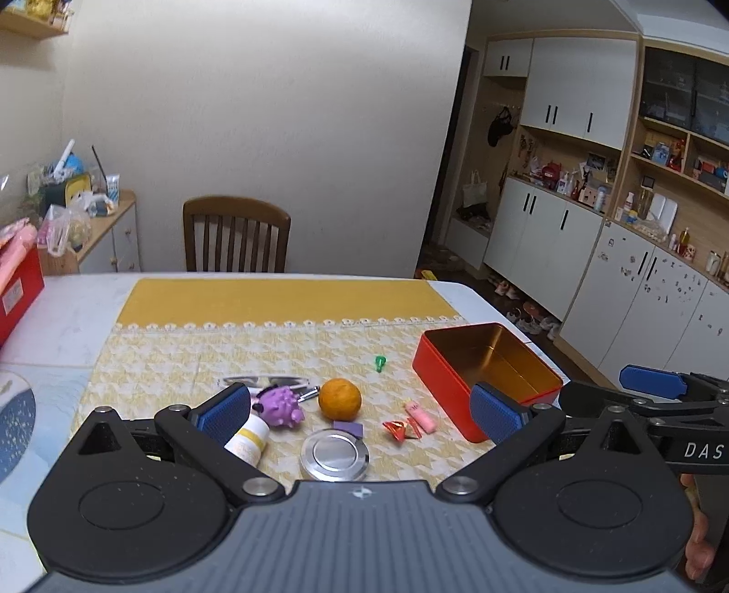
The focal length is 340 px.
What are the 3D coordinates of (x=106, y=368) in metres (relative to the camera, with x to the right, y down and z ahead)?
(-0.378, 0.097, 0.398)

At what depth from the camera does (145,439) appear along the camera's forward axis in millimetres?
80

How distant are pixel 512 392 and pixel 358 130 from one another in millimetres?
1160

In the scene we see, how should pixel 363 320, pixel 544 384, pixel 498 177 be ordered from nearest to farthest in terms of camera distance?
pixel 544 384 → pixel 363 320 → pixel 498 177

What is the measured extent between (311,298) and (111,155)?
1.048 metres

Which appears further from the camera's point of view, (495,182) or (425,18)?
(495,182)

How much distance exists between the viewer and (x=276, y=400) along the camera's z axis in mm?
378

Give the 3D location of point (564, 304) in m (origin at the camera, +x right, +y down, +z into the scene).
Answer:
(1.429, 0.007, 2.091)

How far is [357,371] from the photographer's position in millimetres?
516

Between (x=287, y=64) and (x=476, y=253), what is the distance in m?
2.414

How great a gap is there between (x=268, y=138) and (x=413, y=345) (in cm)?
100.5

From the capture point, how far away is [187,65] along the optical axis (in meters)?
0.897

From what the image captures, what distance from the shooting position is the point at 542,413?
86mm

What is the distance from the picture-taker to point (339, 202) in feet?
4.595

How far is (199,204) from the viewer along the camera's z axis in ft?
3.786

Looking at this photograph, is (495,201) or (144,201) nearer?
(144,201)

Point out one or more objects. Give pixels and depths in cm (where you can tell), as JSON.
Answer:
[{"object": "purple block", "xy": [349, 428], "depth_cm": 39.7}, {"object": "wooden chair", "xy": [235, 239], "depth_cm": 127.1}, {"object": "empty red tin", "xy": [489, 376]}, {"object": "white-yellow bottle", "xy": [248, 439], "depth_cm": 32.2}, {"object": "round silver lid", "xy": [333, 455], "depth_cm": 34.7}, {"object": "purple spiky toy", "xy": [279, 405], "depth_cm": 37.5}]

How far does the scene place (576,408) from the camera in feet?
0.497
